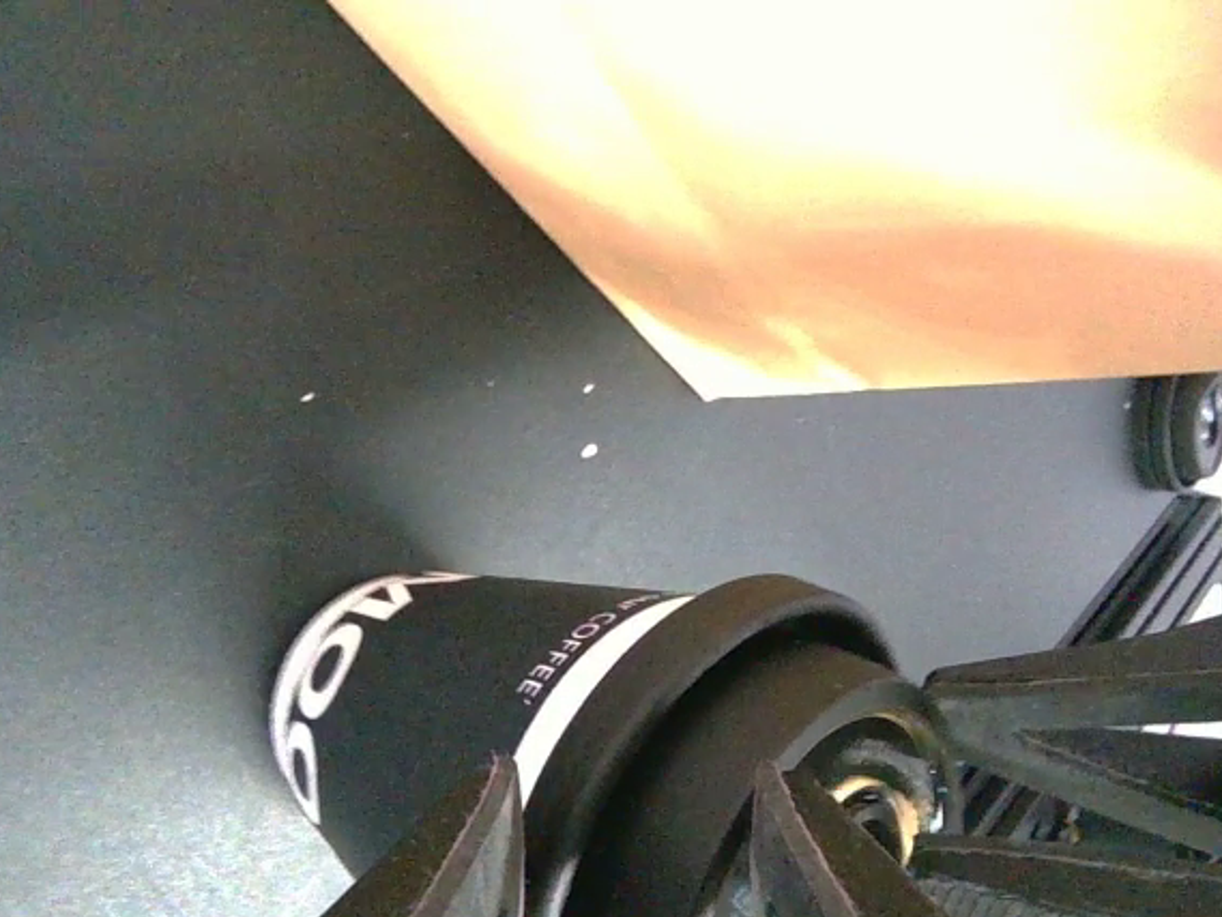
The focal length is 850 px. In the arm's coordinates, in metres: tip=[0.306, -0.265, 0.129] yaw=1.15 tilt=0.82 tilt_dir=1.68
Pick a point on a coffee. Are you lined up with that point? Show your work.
Coffee: pixel (424, 688)
Going straight down, the gripper lands at: (609, 800)
Error right in the picture: about 0.002 m
Error up in the picture: about 0.004 m
Picture right, in the arm's axes = (cos(yaw), sin(yaw)) = (cos(1.15), sin(1.15)) = (0.408, 0.913)
Picture up, in the arm's axes = (-sin(yaw), cos(yaw)) = (-0.913, 0.408)
Move = error right * picture right + error up * picture up = 0.002 * (0.408, 0.913) + 0.004 * (-0.913, 0.408) = (-0.003, 0.003) m
Target = tip + move = (0.306, -0.265) + (-0.003, 0.003) = (0.303, -0.262) m
Length of the move = sqrt((-0.003)^2 + 0.003^2) = 0.004 m
Lined up (within 0.02 m)? 0.004 < 0.02, so yes
